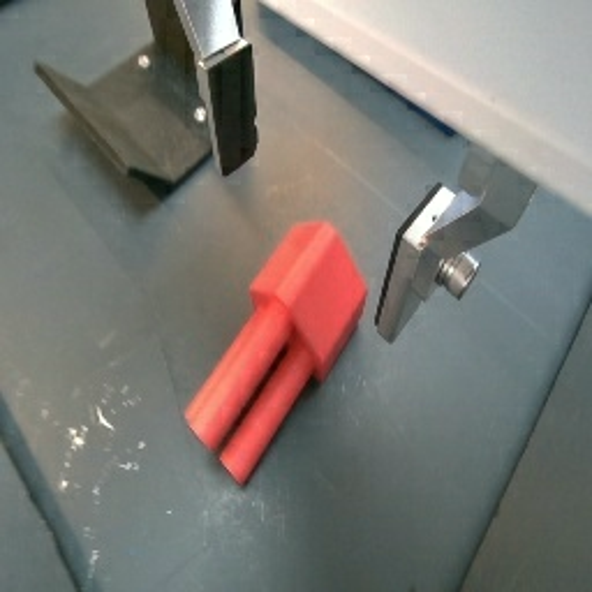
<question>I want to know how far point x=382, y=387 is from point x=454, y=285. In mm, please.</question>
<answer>111 mm.</answer>
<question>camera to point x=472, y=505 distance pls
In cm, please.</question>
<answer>18.4 cm.</answer>
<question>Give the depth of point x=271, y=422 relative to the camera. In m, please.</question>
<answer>0.185 m.</answer>
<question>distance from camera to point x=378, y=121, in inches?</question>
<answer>11.6 in.</answer>
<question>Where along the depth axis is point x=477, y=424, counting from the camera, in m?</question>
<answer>0.200 m.</answer>
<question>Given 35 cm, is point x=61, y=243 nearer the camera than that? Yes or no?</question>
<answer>Yes.</answer>
